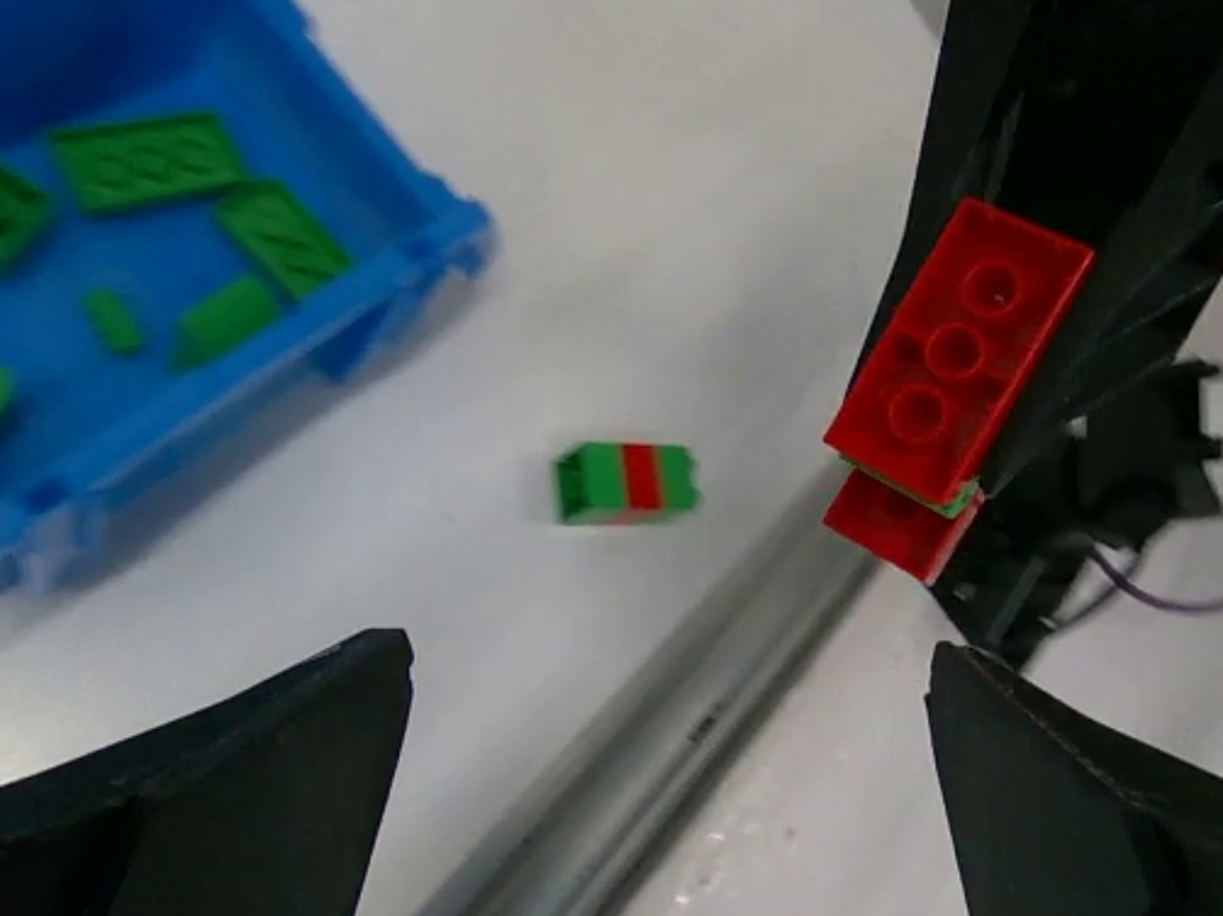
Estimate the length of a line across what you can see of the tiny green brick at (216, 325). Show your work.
True span ≈ 4.1 cm
Endpoints: (176, 352), (272, 289)
Span in pixels = sqrt((272 - 176)^2 + (352 - 289)^2) = 115 px
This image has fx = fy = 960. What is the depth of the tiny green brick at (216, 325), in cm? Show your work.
Distance = focal length * true span / span in pixels = 960 * 4.1 / 115 = 34.2 cm
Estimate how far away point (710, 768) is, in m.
0.463
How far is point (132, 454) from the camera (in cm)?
25.3
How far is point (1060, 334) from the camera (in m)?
0.214
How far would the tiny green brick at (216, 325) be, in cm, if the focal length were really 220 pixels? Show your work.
Distance = focal length * true span / span in pixels = 220 * 4.1 / 115 = 7.8 cm
